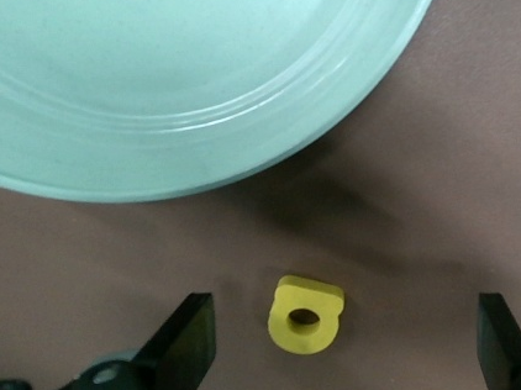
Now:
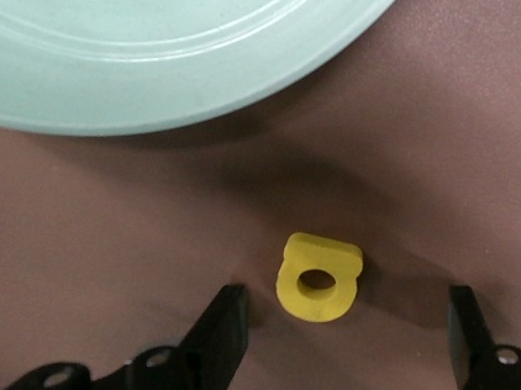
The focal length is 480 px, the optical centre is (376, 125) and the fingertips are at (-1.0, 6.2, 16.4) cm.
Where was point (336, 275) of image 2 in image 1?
[320, 313]
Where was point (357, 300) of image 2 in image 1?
[339, 335]
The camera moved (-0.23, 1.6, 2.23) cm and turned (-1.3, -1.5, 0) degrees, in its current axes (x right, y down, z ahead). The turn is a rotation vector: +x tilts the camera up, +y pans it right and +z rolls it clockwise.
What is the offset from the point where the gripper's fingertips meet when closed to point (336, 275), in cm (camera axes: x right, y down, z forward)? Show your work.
Match in image 1: (320, 313)
Lens distortion: small
Without the rotation = (320, 313) rotated by (1.3, 1.5, 0) degrees = (333, 300)
Shift in y = 300 - 275 = 25 px
Pixels from centre = 300 - 125 = 175 px
Depth = (focal length * move down - pixels from centre * move ahead) / shift = (480 * 1.6 - 175 * 2.23) / 25 = (768 - 390.25) / 25 = 377.75 / 25 = 15.1 cm
Right of the camera = (x - centre x) * depth / focal length = (336 - 376) * 15.1 / 480 = -1.3 cm
Down from the camera = (y - centre y) * depth / focal length = (275 - 125) * 15.1 / 480 = 4.7 cm
From the fingertips = (right, down, depth) - fingertips = (-1.3, 4.7, 15.1) - (-1.0, 6.2, 16.4) = (-0.3, -1.5, -1.3) cm
Would the fingertips close on that exact spot? maybe
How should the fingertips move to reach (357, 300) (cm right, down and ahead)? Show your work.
Match in image 1: (339, 335)
Lens distortion: small
Without the rotation = (339, 335) rotated by (1.3, 1.5, 0) degrees = (352, 322)
Shift in y = 322 - 300 = 22 px
Pixels from centre = 322 - 125 = 197 px
Depth = (focal length * move down - pixels from centre * move ahead) / shift = (480 * 1.6 - 197 * 2.23) / 22 = (768 - 439.31) / 22 = 328.69 / 22 = 14.9 cm
Right of the camera = (x - centre x) * depth / focal length = (357 - 376) * 14.9 / 480 = -0.6 cm
Down from the camera = (y - centre y) * depth / focal length = (300 - 125) * 14.9 / 480 = 5.4 cm
From the fingertips = (right, down, depth) - fingertips = (-0.6, 5.4, 14.9) - (-1.0, 6.2, 16.4) = (0.4, -0.8, -1.5) cm
Would the fingertips close on that exact spot? yes
